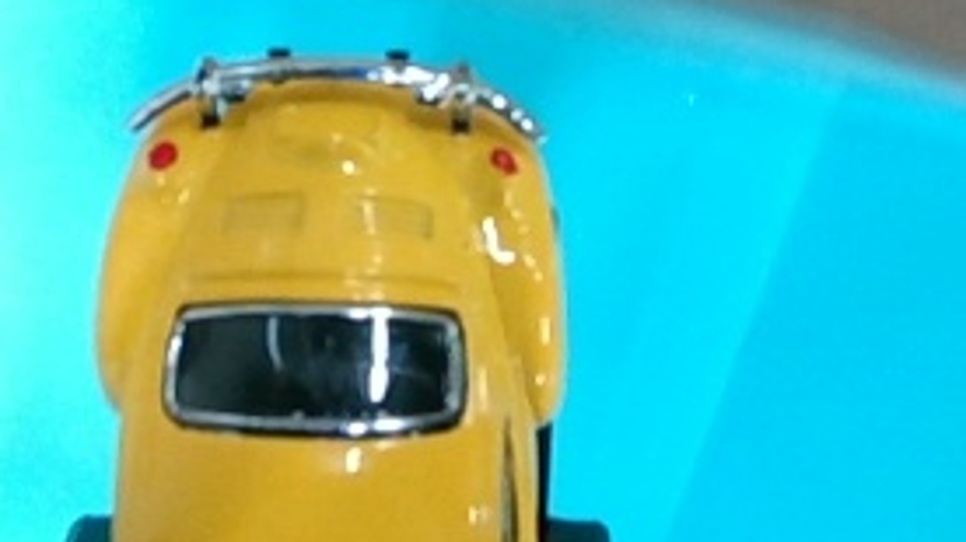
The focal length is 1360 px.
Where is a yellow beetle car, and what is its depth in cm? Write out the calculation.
Location: (330, 274)
Edge pixels: (120, 479), (540, 479)
Size in the image = 540 − 120 = 420 px
True size ≈ 3.9 cm
Distance from the camera = focal length × true size / size in the image = 1360 × 3.9 / 420 = 12.6 cm
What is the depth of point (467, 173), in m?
0.131
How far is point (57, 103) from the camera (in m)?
0.305
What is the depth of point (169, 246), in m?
0.129
